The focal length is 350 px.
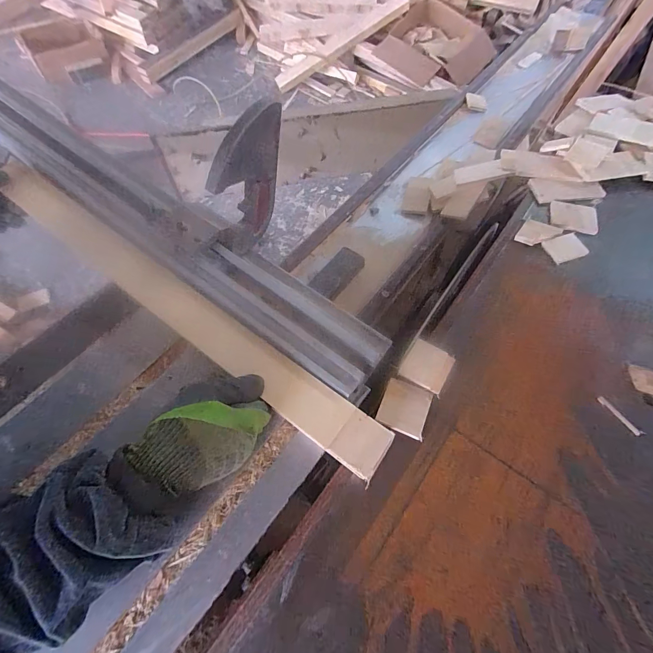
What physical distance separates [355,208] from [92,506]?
0.644 m

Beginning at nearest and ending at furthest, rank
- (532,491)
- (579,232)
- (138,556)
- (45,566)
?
(45,566)
(138,556)
(532,491)
(579,232)

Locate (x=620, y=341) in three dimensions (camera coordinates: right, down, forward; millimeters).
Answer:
(385, 20, 459)

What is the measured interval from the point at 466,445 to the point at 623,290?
350mm

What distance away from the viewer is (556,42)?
3.739 ft

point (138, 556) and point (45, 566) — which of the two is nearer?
point (45, 566)

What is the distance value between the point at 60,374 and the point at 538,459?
1.796ft

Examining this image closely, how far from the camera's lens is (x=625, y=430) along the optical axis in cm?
39.6

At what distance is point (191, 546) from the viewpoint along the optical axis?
1.097ft

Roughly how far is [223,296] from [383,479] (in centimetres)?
26.7

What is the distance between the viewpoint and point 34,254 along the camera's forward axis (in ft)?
1.883

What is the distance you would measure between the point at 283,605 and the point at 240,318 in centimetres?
27.7

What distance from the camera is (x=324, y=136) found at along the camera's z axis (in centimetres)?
126.3

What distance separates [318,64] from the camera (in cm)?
240.1

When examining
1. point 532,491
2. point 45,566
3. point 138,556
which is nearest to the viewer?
point 45,566

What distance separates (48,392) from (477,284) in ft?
1.826

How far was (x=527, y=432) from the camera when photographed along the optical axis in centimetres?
38.9

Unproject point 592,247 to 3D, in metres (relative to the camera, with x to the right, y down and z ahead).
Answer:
(0.403, -0.119, 0.530)

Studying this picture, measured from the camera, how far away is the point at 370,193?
29.68 inches

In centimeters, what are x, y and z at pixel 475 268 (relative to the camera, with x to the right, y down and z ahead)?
(21.4, -8.4, 50.4)

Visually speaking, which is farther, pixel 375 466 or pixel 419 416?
pixel 419 416

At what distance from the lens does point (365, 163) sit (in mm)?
1342

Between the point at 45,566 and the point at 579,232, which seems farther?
the point at 579,232
